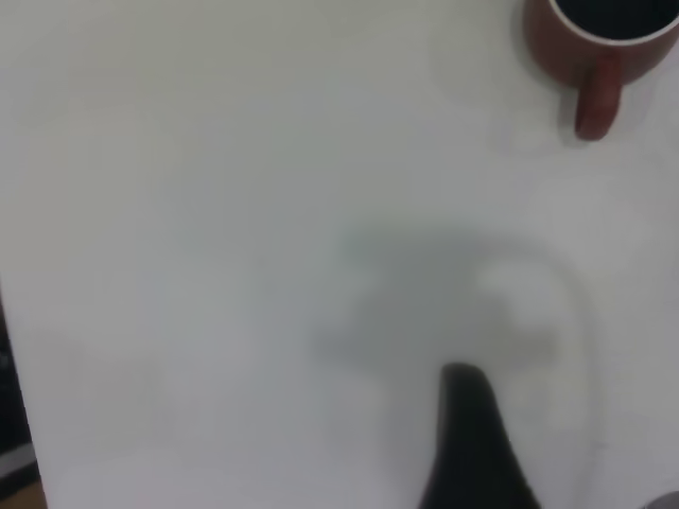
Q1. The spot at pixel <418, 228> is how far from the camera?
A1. 46.3 cm

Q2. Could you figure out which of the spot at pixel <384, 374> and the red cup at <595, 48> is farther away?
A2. The spot at pixel <384, 374>

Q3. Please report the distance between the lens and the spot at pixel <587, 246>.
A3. 44.0 cm

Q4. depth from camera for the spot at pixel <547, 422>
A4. 44.5 cm

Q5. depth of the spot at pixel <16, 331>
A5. 52.8 cm

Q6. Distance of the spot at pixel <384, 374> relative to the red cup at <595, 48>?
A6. 25.1 cm

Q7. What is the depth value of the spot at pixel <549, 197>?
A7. 44.5 cm

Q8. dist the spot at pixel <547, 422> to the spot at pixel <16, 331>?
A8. 41.4 cm

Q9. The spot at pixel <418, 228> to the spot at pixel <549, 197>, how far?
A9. 9.1 cm

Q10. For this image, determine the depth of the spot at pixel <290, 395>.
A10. 48.2 cm

